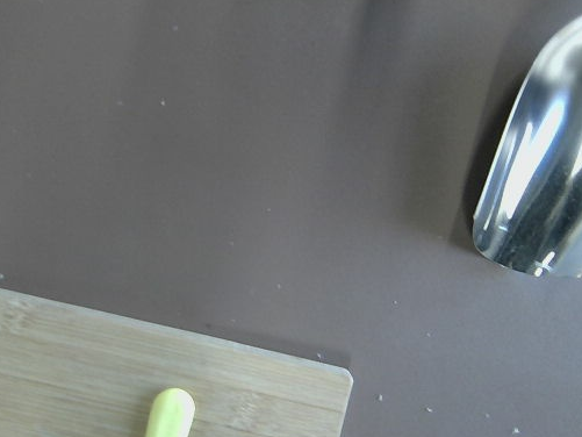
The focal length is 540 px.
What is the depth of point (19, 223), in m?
0.306
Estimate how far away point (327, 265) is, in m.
0.307
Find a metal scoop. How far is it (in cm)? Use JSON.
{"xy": [550, 208], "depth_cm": 28.7}
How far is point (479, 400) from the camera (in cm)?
31.0
